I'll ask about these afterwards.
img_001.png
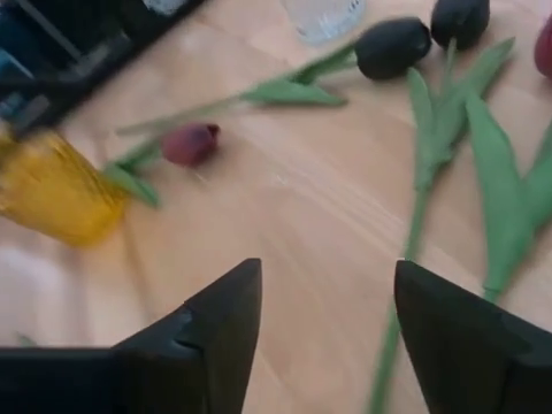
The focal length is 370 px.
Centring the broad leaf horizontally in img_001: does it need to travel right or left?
left

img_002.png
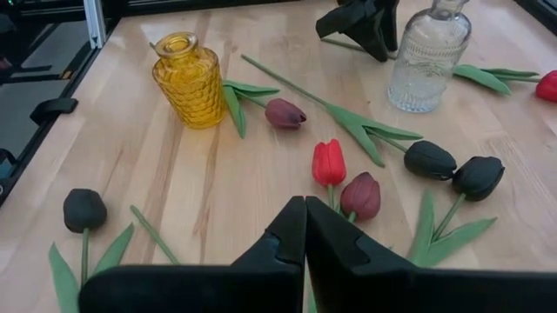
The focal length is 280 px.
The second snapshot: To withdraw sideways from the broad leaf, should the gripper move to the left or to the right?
right

